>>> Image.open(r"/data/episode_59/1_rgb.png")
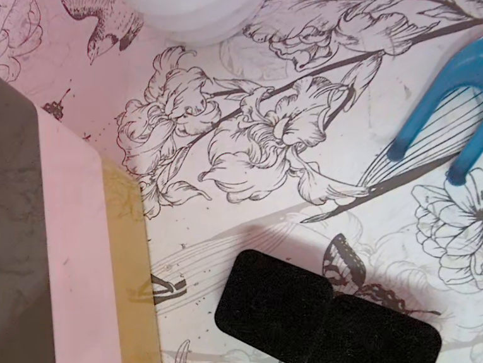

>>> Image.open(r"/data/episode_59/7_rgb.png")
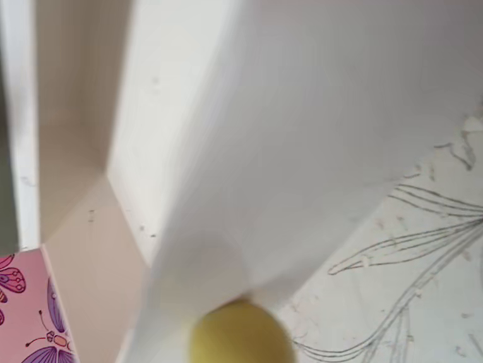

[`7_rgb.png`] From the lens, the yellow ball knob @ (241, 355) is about eleven centimetres away.
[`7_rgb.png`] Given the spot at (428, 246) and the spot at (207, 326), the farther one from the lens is the spot at (428, 246).
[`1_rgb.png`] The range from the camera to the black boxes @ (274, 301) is twenty-eight centimetres.
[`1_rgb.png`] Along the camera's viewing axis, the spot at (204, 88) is thirty-four centimetres out.
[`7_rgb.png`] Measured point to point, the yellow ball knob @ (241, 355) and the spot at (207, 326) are one centimetre apart.
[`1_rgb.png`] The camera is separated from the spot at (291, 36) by thirty-four centimetres.
